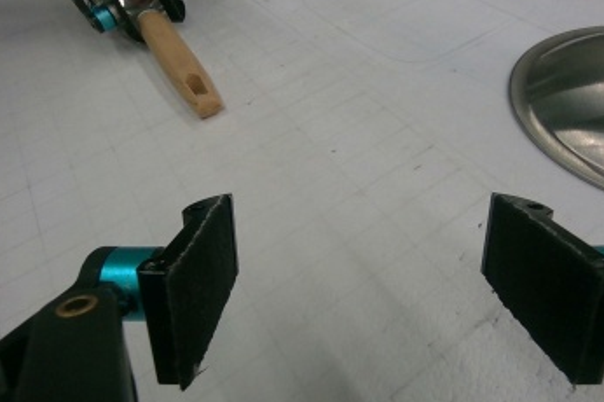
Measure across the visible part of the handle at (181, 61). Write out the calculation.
Physical size: about 2.1 cm
Edge pixels: (165, 73), (192, 54)
Size in pixels = sqrt((192 - 165)^2 + (73 - 54)^2) = 33 px
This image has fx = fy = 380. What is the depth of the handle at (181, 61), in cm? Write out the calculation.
Depth = focal length * physical size / size in pixels = 380 * 2.1 / 33 = 24.2 cm
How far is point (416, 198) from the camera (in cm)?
18.0
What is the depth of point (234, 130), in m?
0.222
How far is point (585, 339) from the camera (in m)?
0.069
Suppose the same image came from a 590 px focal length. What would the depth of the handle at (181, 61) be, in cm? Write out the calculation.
Depth = focal length * physical size / size in pixels = 590 * 2.1 / 33 = 37.5 cm
